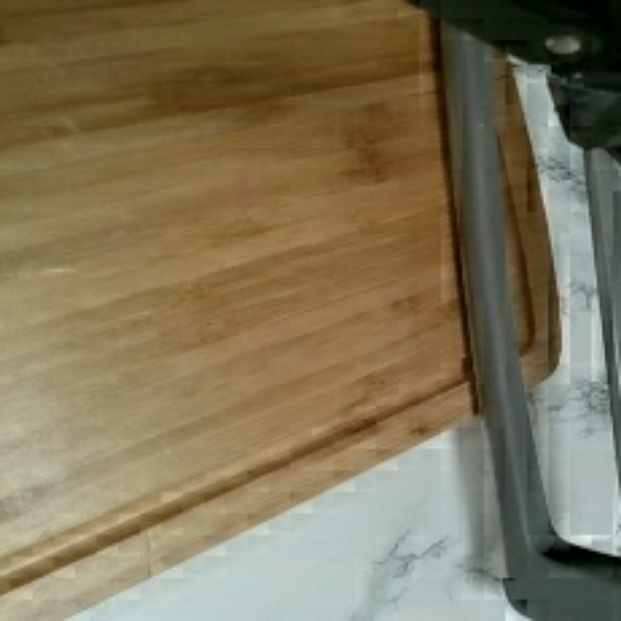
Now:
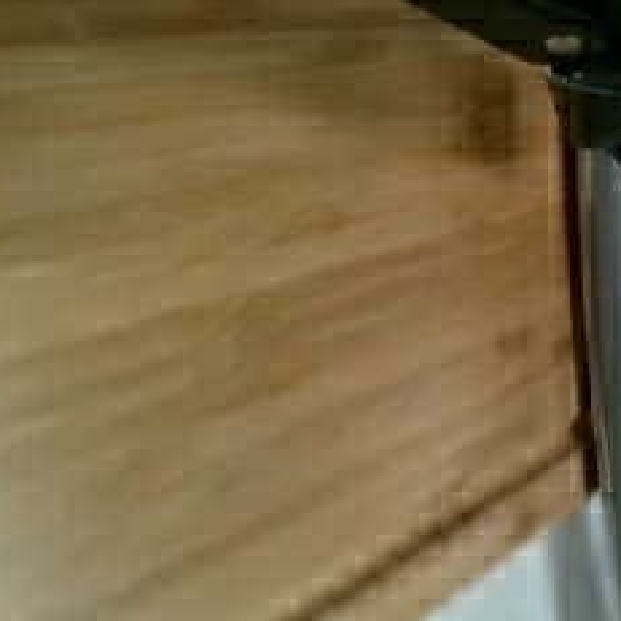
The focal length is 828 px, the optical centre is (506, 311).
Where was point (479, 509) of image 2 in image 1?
[380, 419]
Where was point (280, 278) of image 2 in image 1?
[218, 267]
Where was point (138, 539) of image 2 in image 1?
[130, 425]
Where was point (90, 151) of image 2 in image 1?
[89, 199]
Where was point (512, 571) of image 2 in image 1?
[427, 471]
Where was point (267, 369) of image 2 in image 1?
[211, 325]
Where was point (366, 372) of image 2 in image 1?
[284, 326]
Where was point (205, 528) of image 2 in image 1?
[173, 421]
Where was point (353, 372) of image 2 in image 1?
[274, 326]
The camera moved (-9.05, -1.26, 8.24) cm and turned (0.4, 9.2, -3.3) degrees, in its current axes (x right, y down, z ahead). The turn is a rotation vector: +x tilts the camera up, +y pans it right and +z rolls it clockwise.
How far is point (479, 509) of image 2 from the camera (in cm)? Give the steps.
In image 1: (380, 419)
Lens distortion: small
Corrected for the turn = (380, 419) rotated by (-0.4, -9.2, 3.3) degrees = (233, 418)
Shift in x = 233 - 479 = -246 px
Pixels from centre = 233 - 506 = -273 px
Depth = (focal length · move right - pixels from centre · move ahead) / shift = (828 · (-9.05) - (-273) · 8.24) / (-246) = (-7493.4 - (-2249.52)) / (-246) = -5243.88 / (-246) = 21.3 cm
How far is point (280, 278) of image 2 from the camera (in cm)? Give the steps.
In image 1: (218, 267)
Lens distortion: small
Corrected for the turn = (218, 267) rotated by (-0.4, -9.2, 3.3) degrees = (62, 248)
Shift in x = 62 - 280 = -218 px
Pixels from centre = 62 - 506 = -444 px
Depth = (focal length · move right - pixels from centre · move ahead) / shift = (828 · (-9.05) - (-444) · 8.24) / (-218) = (-7493.4 - (-3658.56)) / (-218) = -3834.84 / (-218) = 17.6 cm
